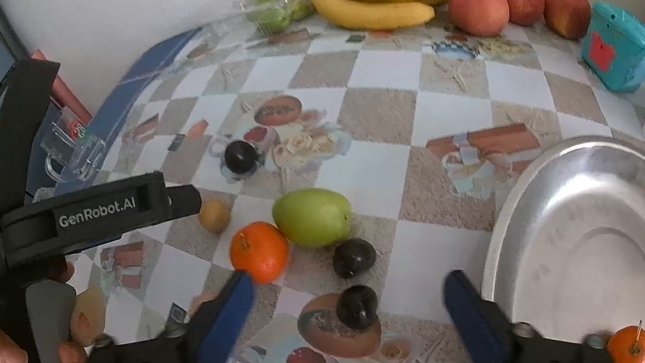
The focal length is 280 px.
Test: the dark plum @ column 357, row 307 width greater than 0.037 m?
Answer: No
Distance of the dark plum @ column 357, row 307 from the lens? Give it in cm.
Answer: 14 cm
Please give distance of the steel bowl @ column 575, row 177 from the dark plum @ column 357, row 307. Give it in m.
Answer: 0.18 m
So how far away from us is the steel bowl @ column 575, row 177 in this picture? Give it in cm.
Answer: 15 cm
